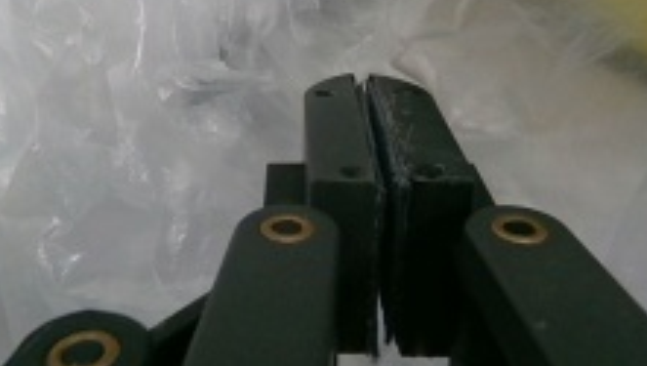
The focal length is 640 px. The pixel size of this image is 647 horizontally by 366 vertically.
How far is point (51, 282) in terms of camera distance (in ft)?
0.314

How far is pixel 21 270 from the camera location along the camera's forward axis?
96 mm

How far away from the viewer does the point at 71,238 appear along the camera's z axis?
0.325 ft

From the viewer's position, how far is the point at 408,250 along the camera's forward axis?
77 mm

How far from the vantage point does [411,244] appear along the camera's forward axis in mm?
77

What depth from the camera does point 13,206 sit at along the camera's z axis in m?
0.100

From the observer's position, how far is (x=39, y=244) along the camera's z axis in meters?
0.098

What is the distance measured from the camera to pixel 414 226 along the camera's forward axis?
76mm
